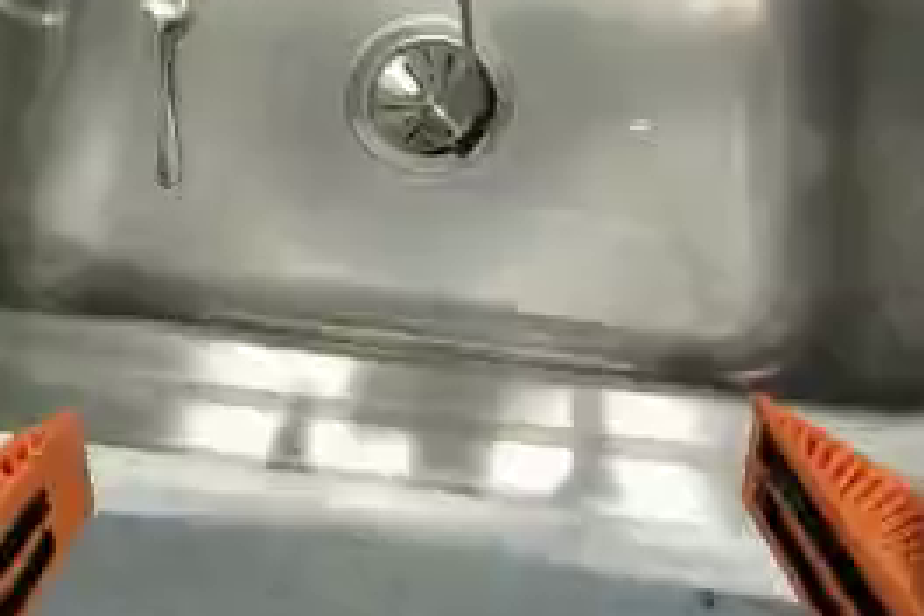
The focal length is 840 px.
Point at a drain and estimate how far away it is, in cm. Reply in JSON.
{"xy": [428, 106], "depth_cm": 57.6}
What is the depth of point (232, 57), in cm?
58.2
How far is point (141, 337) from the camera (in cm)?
31.9
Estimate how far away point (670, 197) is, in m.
0.55
